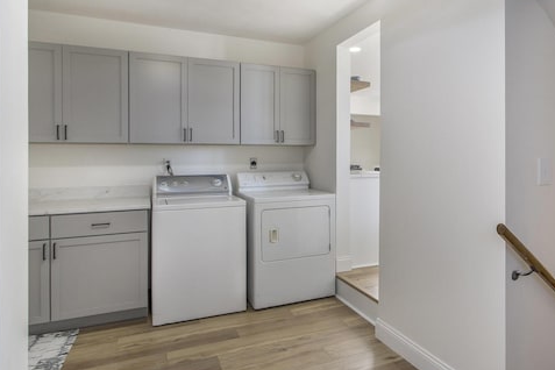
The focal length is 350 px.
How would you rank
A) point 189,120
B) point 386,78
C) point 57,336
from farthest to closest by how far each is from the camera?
point 189,120
point 57,336
point 386,78

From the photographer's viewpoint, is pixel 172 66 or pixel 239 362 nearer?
pixel 239 362

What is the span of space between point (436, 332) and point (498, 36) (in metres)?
1.55

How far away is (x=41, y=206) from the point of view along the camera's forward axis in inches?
112

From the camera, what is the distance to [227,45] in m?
3.50

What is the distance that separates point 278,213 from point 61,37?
235 cm

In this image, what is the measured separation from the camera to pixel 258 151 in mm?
3653

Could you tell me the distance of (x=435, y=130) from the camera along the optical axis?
1861 millimetres

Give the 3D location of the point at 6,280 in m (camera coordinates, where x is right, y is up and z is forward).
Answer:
(-0.75, -0.26, 1.08)

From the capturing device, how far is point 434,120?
1.86m

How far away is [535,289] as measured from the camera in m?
1.59

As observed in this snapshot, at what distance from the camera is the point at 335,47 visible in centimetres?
305

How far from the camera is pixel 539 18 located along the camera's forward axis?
150 centimetres

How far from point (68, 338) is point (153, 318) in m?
0.54

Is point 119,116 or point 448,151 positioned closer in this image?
point 448,151

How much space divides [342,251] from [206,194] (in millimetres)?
1349

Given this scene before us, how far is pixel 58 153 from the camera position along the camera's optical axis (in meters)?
3.15

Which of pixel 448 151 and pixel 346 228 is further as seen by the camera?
pixel 346 228

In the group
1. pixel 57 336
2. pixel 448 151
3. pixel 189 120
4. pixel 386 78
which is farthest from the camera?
pixel 189 120

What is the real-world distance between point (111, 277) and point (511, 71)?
287cm

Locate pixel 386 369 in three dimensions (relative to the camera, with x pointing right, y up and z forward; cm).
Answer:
(65, -108, 209)

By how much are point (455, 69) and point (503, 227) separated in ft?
2.69

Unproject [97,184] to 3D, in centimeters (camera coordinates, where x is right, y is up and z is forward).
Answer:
(-156, 2, 326)
